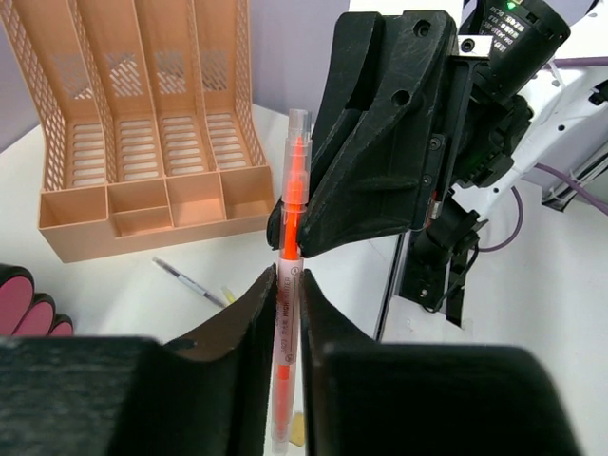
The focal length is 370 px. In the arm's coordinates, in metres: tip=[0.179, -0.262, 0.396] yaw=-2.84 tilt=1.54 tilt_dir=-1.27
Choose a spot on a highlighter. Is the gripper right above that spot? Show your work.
Highlighter: at (295, 180)
Spot straight below the gripper: (287, 274)
Gap right in the image ≈ -0.002 m
Gap up in the image ≈ 0.025 m
Image right, in the arm's axes = (cos(yaw), sin(yaw)) = (cos(-2.84), sin(-2.84)) = (-0.955, -0.297)
Image up, in the arm's axes = (-sin(yaw), cos(yaw)) = (0.297, -0.955)
Move = gap right × image right + gap up × image up = -0.002 × (-0.955, -0.297) + 0.025 × (0.297, -0.955) = (0.009, -0.023) m
Target = tip + move = (0.179, -0.262) + (0.009, -0.023) = (0.188, -0.285) m
Distance to move = √(0.009² + (-0.023)²) = 0.025 m
Lined up (within 0.02 m)? 0.025 ≥ 0.02, so no
